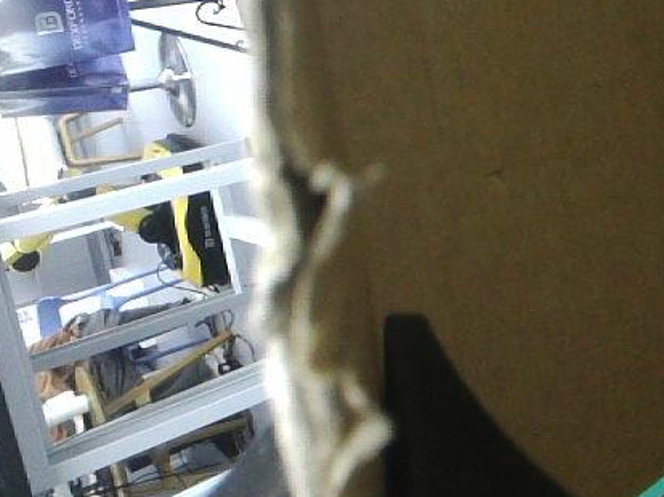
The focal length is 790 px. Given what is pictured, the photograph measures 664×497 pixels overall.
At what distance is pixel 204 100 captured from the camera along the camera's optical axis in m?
3.257

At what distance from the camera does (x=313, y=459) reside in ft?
0.269

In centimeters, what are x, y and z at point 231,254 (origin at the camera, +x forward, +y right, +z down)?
(307.3, -38.2, 1.9)

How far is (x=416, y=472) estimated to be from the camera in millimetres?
79

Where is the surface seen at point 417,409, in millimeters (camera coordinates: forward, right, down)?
(90, 10, 18)

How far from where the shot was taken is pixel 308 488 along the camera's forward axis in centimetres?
7.7

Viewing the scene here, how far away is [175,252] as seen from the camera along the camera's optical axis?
3.511 m

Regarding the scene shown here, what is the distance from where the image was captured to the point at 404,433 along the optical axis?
8.7 cm

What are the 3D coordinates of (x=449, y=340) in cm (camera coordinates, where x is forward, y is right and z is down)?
(14.9, 2.2, 1.7)

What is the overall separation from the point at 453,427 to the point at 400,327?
1.10 inches

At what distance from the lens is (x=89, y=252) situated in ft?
12.600

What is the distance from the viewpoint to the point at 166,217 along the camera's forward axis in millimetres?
3426

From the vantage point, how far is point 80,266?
12.597 ft
